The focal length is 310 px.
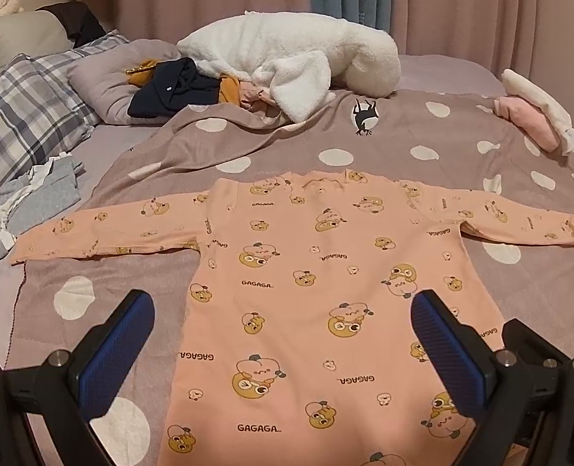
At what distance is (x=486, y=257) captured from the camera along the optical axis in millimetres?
343

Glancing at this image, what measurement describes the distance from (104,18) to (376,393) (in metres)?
1.767

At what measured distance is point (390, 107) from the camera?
0.637 m

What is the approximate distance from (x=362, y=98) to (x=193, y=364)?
0.644 metres

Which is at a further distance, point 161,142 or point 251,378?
point 161,142

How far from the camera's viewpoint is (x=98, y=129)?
69.9 cm

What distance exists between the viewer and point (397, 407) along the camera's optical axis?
0.212 meters

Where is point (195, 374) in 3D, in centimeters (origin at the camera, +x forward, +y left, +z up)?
(23.5, 7.8, -12.3)

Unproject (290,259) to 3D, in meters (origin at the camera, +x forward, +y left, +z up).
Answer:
(0.352, -0.005, -0.031)

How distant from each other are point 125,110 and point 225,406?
76.3cm

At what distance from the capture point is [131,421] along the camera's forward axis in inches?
7.84

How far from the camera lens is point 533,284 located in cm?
29.5

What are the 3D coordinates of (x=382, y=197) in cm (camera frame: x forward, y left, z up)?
(44.9, -14.5, 5.2)

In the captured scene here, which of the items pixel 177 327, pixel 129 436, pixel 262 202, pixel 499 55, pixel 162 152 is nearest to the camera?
pixel 129 436

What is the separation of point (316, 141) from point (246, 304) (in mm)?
405

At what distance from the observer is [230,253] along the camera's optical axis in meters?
0.354

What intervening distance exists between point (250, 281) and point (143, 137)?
52.3cm

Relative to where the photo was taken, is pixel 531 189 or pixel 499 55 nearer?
pixel 531 189

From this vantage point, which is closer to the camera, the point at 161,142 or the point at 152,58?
the point at 161,142

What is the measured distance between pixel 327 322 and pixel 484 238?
10.51 inches

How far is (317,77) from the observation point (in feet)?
1.950

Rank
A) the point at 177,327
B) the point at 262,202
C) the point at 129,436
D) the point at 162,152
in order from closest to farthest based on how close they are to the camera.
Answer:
the point at 129,436 → the point at 177,327 → the point at 262,202 → the point at 162,152

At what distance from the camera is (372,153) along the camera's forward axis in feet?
1.837
